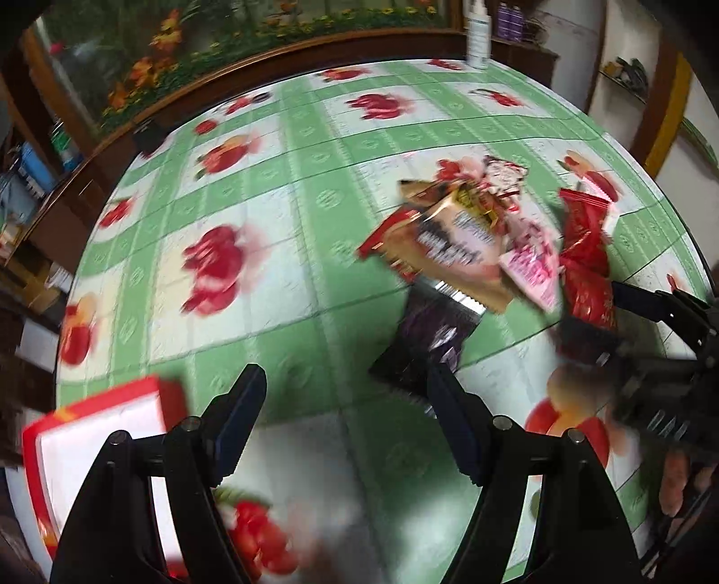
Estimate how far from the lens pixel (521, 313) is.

14.7 cm

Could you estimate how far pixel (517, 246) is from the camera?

14.0 cm

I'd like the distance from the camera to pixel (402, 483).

11.5 cm

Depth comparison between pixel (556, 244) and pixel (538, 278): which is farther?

pixel (556, 244)

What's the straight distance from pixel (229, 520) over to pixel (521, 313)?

21.8 cm

